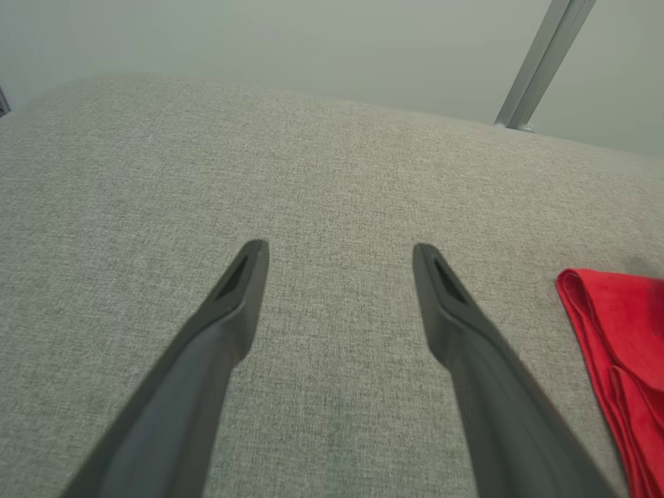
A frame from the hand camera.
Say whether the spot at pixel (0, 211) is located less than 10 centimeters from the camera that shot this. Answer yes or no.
no

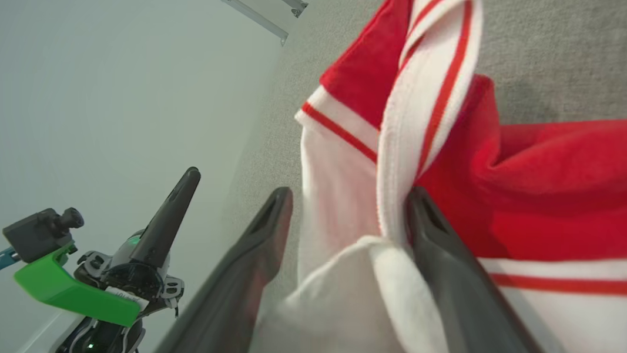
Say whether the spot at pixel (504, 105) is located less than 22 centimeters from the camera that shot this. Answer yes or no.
yes

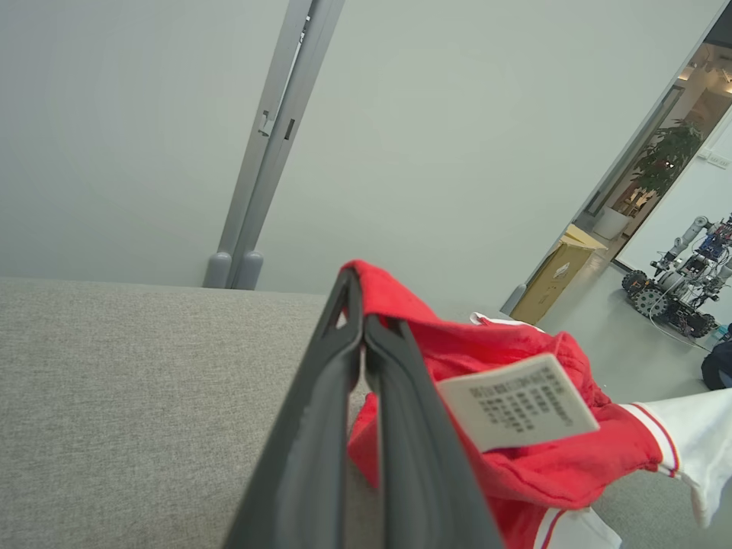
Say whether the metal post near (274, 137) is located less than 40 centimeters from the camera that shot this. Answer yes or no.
no

